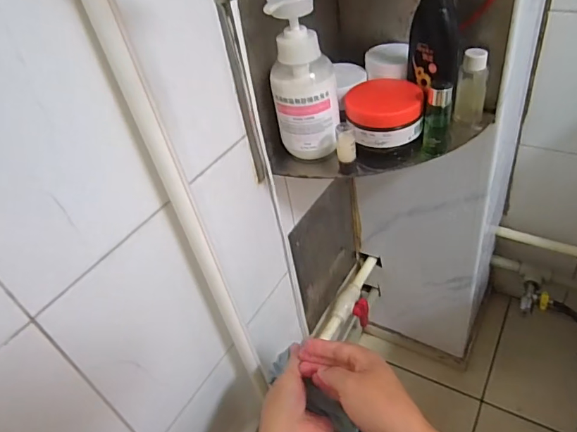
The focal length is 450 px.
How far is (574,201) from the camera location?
868mm

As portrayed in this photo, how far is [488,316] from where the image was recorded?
3.557ft

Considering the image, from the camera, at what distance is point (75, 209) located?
37.3cm

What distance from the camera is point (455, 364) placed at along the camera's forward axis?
1.01 m

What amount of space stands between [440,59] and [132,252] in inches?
15.30

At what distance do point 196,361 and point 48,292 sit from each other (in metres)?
0.24

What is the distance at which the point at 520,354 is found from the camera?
101.1 cm

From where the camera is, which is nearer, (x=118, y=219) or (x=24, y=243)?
(x=24, y=243)

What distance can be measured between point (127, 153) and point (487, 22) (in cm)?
44.2

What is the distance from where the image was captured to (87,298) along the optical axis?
0.41 m

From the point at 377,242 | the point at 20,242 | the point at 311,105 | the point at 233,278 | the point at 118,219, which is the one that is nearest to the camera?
the point at 20,242

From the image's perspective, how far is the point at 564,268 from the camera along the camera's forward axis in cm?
100.2

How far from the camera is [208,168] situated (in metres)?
0.49

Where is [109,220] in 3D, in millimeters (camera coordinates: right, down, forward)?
(-153, 4, 401)

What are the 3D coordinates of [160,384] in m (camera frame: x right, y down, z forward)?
(-0.145, 0.192, 0.524)

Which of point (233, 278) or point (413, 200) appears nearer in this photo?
point (233, 278)

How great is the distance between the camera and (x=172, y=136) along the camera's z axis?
434 millimetres

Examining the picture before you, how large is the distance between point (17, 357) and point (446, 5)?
1.674ft

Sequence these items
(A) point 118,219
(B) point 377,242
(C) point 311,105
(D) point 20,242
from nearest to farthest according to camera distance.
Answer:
(D) point 20,242 < (A) point 118,219 < (C) point 311,105 < (B) point 377,242

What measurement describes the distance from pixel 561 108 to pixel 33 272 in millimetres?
840

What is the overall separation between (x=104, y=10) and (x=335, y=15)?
397mm

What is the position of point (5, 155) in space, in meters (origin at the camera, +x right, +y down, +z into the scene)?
(-0.189, -0.040, 0.318)

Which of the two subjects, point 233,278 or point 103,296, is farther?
point 233,278
